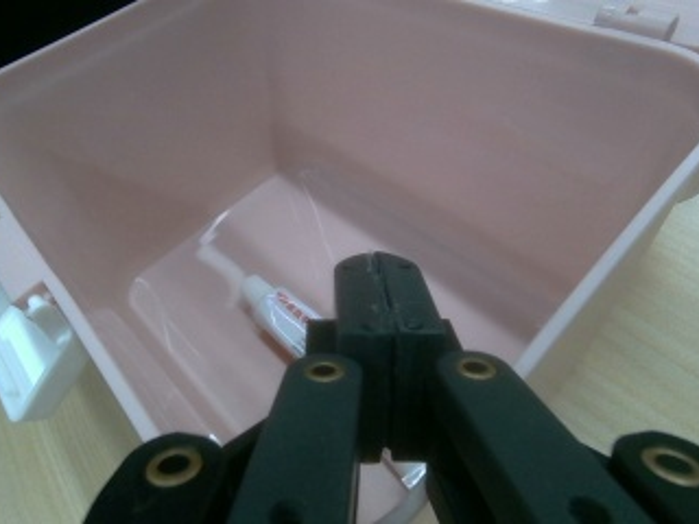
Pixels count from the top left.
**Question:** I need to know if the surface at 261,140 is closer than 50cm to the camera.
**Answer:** yes

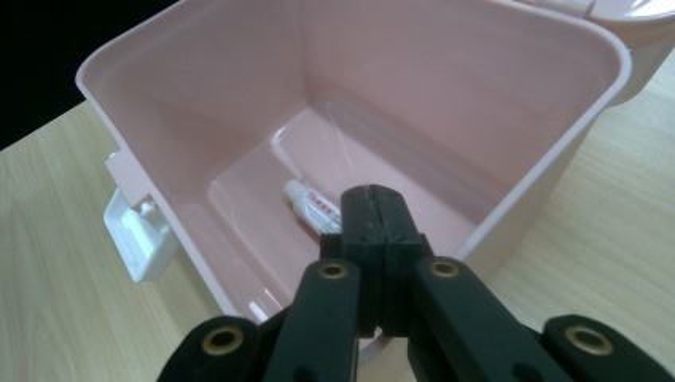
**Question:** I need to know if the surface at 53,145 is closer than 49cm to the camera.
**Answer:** yes

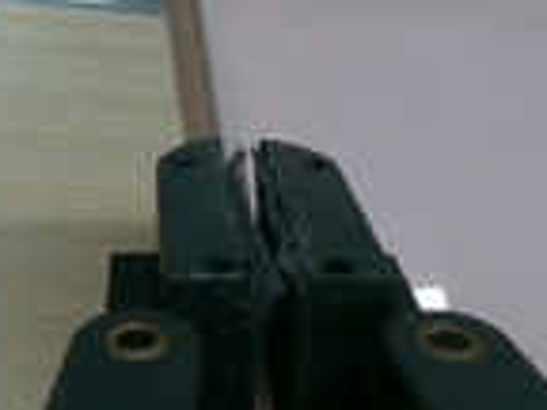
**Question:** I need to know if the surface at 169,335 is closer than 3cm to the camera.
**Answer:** no

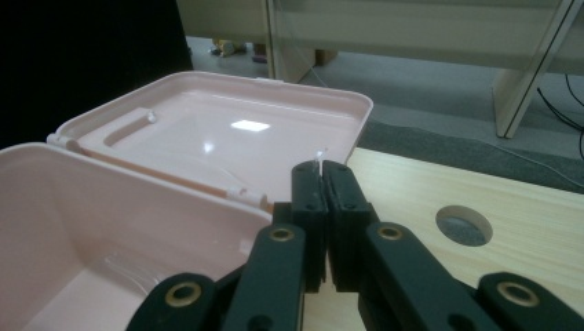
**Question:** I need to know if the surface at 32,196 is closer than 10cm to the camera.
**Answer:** no

